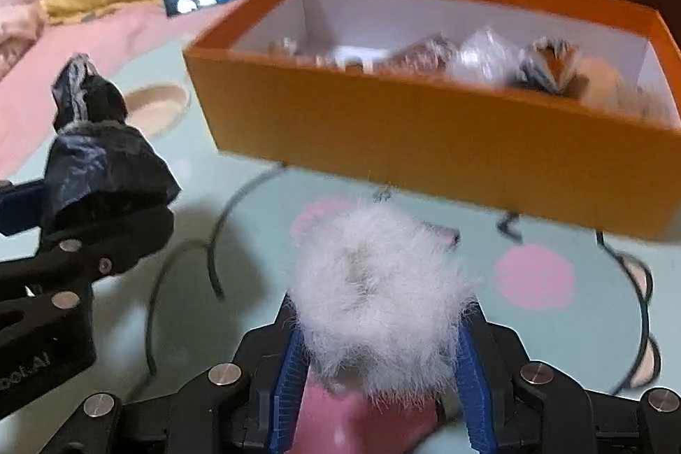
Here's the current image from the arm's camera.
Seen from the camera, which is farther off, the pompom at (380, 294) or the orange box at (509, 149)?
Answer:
orange box
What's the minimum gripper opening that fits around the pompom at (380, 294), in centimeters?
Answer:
4.3
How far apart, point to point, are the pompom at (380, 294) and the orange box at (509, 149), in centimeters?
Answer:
9.0
